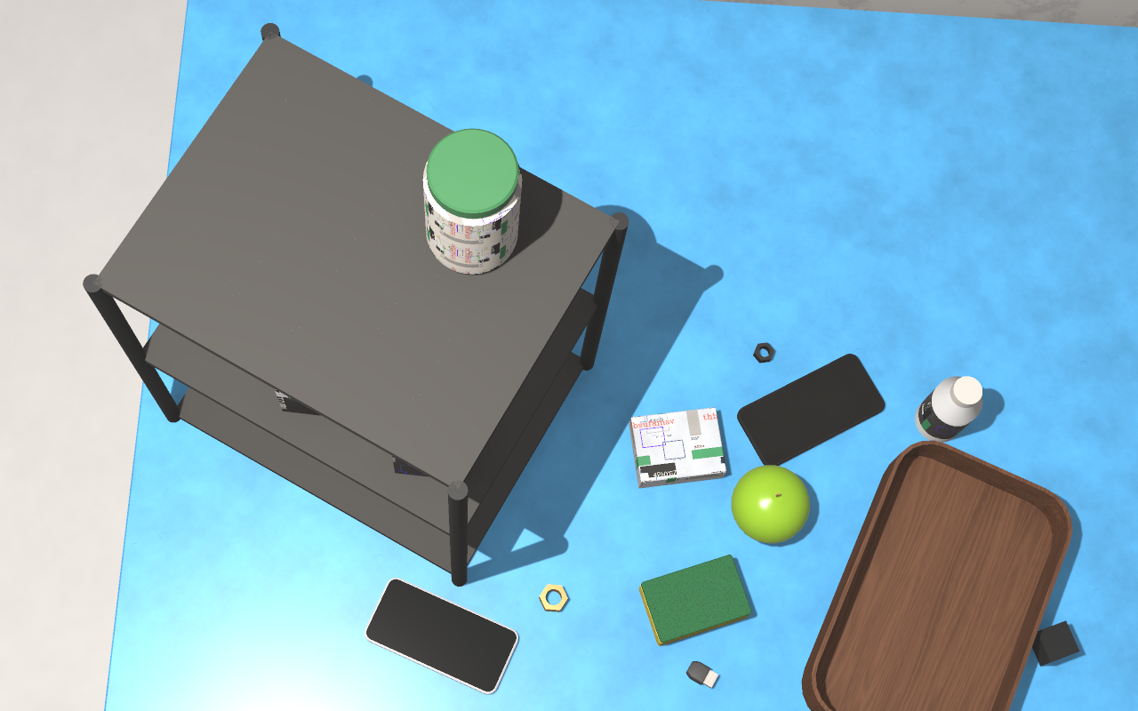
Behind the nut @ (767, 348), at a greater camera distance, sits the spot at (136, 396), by 2.1 ft.
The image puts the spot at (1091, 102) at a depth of 6.4 ft.
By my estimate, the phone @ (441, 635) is 5.7 ft from the camera.
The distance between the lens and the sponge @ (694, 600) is 5.7 ft.
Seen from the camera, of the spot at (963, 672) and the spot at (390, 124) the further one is the spot at (963, 672).
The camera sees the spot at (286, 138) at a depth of 4.7 ft.
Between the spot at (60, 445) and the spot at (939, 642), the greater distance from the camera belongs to the spot at (60, 445).
